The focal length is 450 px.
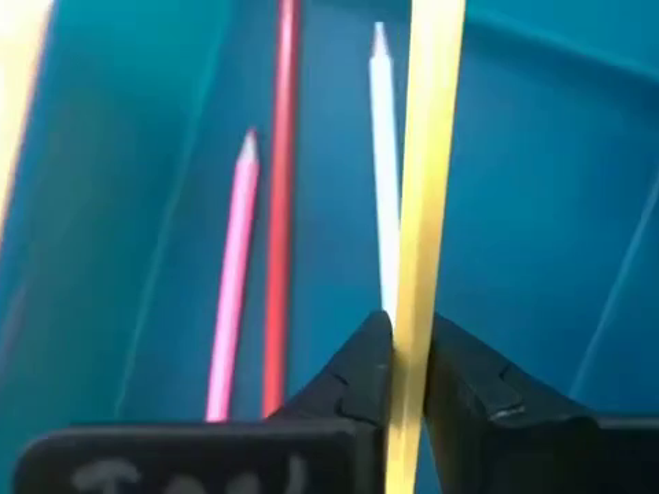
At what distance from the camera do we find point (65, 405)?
0.511 feet

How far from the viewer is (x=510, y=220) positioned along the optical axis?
15.7 cm

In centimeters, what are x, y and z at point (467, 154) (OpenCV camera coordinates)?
(4.9, -3.3, 15.6)

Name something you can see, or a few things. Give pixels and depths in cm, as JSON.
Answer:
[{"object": "yellow pencil", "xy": [427, 163], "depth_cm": 7.3}, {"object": "white pencil", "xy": [383, 151], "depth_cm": 15.9}]

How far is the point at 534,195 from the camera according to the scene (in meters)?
0.156

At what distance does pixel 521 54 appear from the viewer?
151 mm

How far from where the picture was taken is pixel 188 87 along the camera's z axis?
0.160 metres

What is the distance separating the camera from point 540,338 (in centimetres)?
16.0

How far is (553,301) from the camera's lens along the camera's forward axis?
0.519 feet

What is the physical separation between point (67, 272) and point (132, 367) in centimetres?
6.0

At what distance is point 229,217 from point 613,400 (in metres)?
0.155

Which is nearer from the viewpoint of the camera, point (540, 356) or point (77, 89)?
point (77, 89)

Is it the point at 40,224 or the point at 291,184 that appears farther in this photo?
the point at 291,184

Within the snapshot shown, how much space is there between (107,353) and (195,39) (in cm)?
11.7

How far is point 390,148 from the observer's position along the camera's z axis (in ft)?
0.521

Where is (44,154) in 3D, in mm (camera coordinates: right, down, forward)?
(-70, -23, 113)

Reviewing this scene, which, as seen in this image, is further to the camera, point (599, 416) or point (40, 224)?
point (40, 224)

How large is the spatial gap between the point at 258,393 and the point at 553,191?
0.439ft
